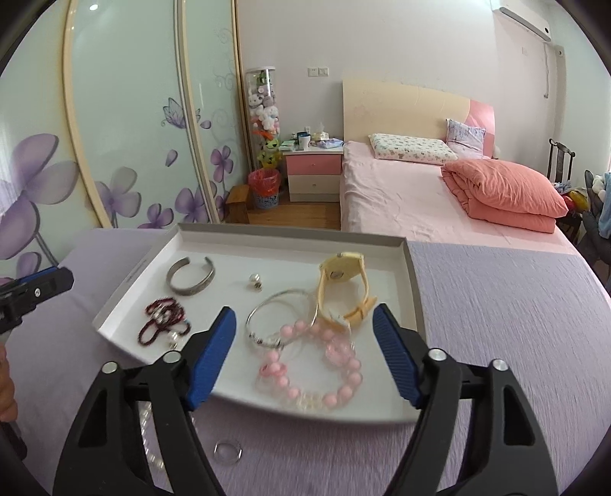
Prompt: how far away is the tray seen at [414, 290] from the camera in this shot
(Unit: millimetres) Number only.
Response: 208

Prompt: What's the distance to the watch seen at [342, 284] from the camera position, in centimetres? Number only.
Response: 25.5

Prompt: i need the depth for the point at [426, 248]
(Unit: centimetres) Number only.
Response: 30.0

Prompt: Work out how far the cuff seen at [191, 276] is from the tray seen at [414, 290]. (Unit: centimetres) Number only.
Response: 26.1

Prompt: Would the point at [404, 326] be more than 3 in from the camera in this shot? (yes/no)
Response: Yes.

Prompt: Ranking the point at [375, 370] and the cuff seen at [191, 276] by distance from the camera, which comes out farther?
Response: cuff seen at [191, 276]

